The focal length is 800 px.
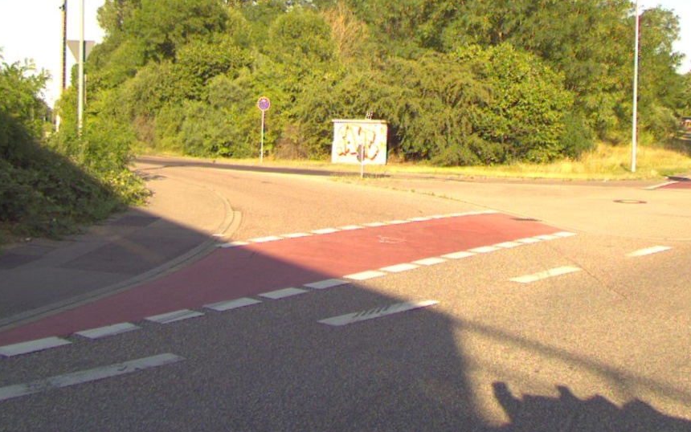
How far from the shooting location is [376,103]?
3652cm

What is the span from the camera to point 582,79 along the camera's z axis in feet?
144

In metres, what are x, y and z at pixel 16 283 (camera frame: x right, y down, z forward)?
(-3.33, 0.66, 7.91)

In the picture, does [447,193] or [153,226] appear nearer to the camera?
[153,226]

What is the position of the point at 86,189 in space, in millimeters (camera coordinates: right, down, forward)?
(-4450, -432, 13407)

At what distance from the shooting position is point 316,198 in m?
17.8

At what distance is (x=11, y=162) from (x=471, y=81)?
26912mm

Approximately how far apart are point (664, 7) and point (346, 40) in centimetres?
2101

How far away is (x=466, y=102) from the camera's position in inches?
1430

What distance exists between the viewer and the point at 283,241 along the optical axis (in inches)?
448

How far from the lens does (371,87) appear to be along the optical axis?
3718 cm

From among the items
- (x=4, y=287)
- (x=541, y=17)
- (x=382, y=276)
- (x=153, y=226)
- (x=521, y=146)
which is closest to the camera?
(x=4, y=287)

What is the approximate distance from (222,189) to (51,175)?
21.7 feet

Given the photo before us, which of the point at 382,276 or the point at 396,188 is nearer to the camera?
the point at 382,276

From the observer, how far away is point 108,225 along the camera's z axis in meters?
12.1

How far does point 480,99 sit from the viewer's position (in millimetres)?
37288

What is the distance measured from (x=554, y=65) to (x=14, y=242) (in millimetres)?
33289

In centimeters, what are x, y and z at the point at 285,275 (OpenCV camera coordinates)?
(-67, 62, 881)

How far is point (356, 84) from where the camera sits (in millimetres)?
39331

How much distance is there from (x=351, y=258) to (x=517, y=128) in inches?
1112

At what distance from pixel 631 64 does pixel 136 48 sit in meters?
30.0

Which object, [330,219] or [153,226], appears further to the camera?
[330,219]

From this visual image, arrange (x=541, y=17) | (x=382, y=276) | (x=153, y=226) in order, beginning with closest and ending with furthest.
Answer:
(x=382, y=276), (x=153, y=226), (x=541, y=17)
